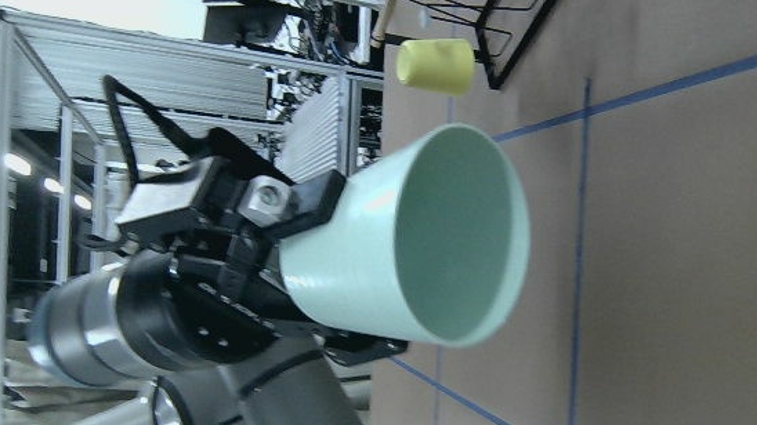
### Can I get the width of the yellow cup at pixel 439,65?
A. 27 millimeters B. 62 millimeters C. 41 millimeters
B.

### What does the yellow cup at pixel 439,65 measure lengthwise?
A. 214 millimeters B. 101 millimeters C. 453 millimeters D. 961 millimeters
B.

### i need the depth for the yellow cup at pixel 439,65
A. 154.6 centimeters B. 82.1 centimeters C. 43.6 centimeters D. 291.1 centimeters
B.

